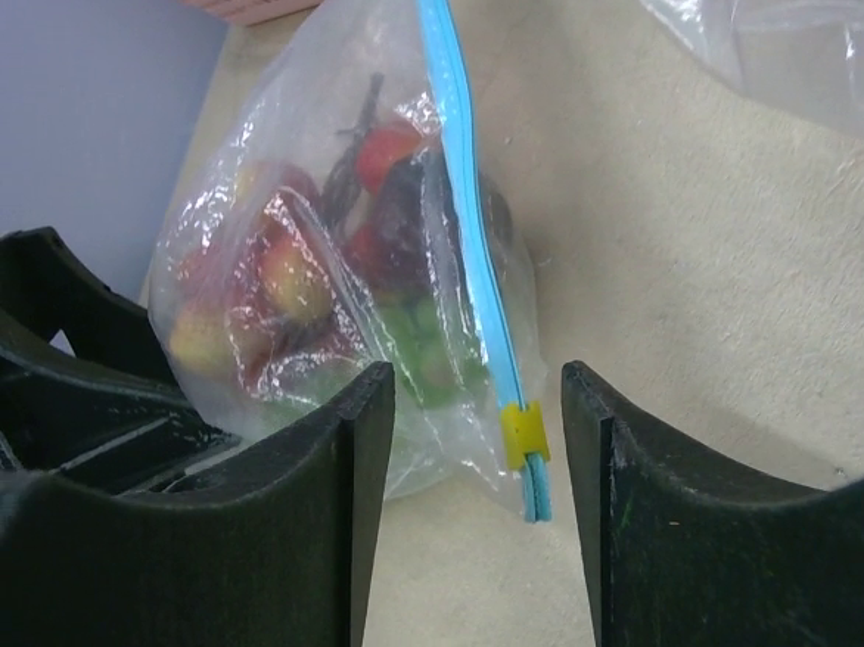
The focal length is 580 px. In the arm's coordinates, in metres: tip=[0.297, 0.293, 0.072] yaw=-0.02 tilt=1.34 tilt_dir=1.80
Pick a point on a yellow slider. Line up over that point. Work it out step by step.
Yellow slider: pixel (522, 434)
Spot straight below the gripper: (607, 401)
Error right in the picture ≈ 0.010 m, after correcting for the viewing angle (in raw pixels, the point is left of the landing spot)
Error up in the picture ≈ -0.016 m
Picture right, in the arm's axes = (cos(yaw), sin(yaw)) = (cos(-0.02), sin(-0.02)) = (1.000, -0.020)
Picture up, in the arm's axes = (-sin(yaw), cos(yaw)) = (0.020, 1.000)
Move = error right · picture right + error up · picture up = 0.010 · (1.000, -0.020) + (-0.016) · (0.020, 1.000) = (0.010, -0.016) m
Goal = tip + move = (0.297, 0.293) + (0.010, -0.016) = (0.307, 0.277) m
Length of the move = √(0.010² + (-0.016)²) = 0.019 m
Lined up already (within 0.02 m)? 0.019 < 0.02, so yes
